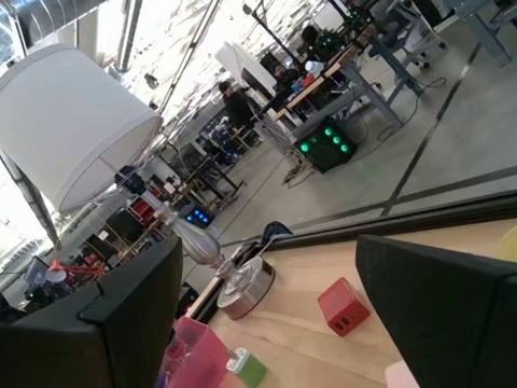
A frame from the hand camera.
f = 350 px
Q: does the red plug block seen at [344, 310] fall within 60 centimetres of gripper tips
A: Yes.
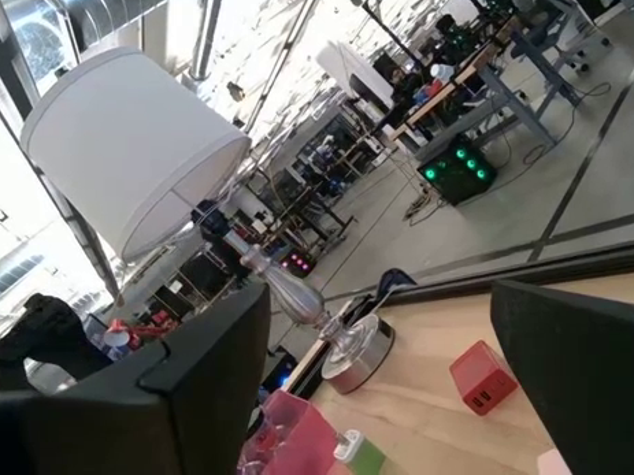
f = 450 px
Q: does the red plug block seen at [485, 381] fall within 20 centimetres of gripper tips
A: No.
